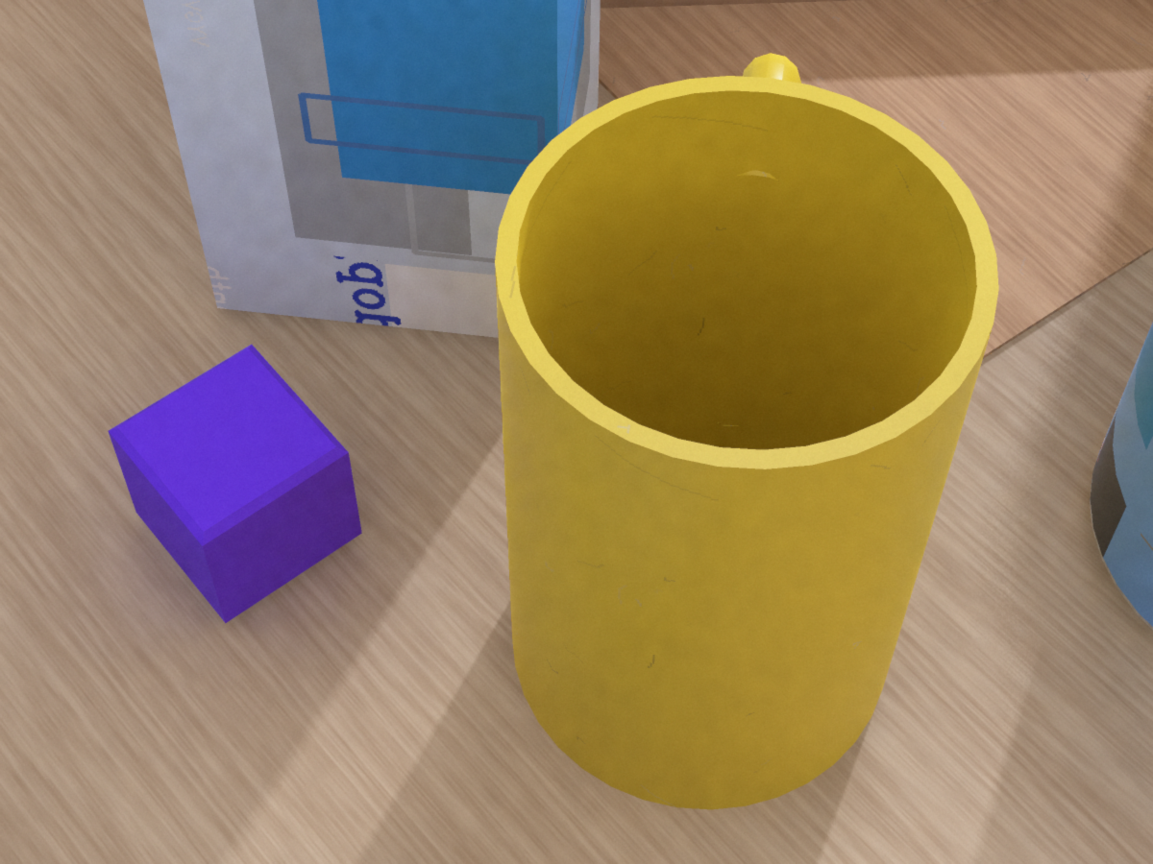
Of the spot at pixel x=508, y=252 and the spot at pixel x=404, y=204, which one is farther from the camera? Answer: The spot at pixel x=404, y=204
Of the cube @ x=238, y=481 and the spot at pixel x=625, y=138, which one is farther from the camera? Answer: The cube @ x=238, y=481
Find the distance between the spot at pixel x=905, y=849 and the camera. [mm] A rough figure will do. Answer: About 341 millimeters
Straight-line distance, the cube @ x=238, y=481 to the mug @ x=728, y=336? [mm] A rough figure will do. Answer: About 90 millimeters
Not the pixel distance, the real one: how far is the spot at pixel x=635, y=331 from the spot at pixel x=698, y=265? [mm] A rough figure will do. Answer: About 18 millimeters
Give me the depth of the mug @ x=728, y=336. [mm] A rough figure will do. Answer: About 340 millimeters
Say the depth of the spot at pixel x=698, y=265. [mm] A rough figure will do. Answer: About 324 millimeters
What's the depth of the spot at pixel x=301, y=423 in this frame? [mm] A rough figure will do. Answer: About 352 millimeters
